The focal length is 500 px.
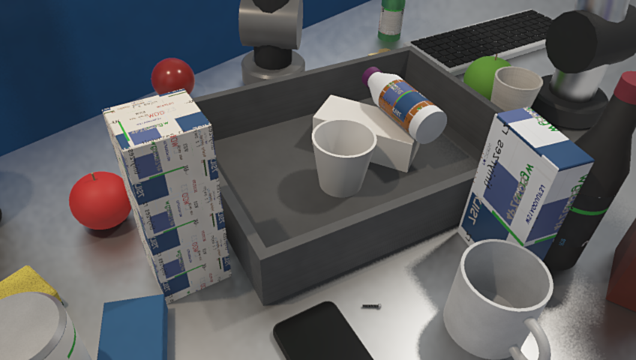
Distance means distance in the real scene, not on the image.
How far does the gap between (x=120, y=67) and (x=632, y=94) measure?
954 mm

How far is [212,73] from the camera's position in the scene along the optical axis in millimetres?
878

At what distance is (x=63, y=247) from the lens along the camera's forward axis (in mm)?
573

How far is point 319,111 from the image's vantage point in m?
0.705

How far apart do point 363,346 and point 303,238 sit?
119mm

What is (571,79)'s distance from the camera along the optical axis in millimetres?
760

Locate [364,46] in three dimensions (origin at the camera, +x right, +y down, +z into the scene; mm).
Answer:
(92, -262, 974)

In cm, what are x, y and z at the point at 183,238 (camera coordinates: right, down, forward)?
(-12.9, 5.6, 47.6)

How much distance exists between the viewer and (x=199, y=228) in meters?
0.480

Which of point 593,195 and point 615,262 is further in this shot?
point 615,262

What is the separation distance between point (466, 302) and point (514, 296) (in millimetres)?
92

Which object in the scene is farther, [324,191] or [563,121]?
[563,121]

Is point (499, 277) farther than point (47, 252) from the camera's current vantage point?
No

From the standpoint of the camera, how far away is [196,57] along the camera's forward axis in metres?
1.202

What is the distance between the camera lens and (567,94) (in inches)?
30.51

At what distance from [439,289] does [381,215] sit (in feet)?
0.352

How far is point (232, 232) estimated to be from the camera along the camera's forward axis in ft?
1.817
